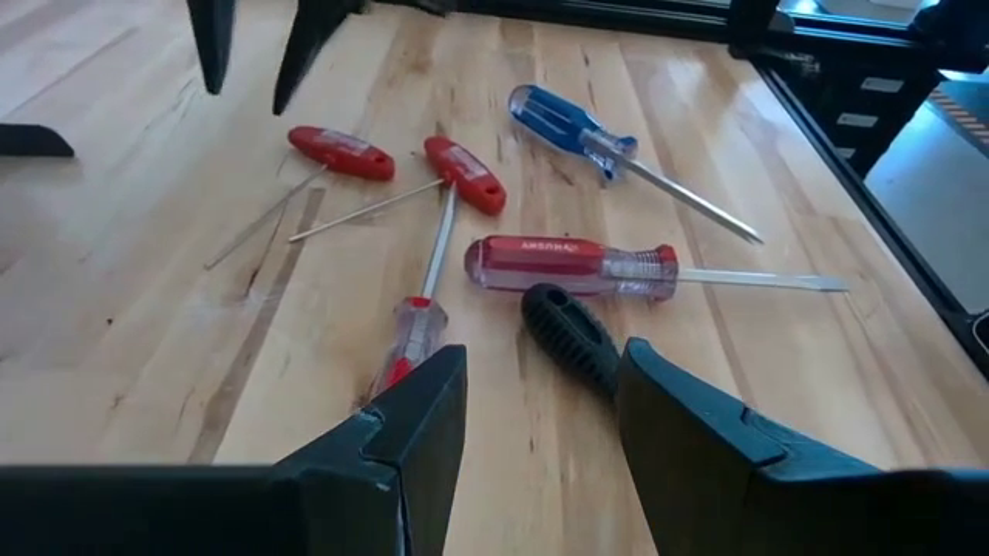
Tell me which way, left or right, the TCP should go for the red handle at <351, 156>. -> left
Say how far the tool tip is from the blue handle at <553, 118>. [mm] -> 284 mm
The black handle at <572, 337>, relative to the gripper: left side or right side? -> right
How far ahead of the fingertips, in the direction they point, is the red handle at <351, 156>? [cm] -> 22 cm
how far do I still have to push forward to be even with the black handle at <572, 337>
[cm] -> 10 cm
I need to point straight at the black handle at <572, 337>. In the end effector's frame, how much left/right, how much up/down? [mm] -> right by 22 mm, down by 43 mm
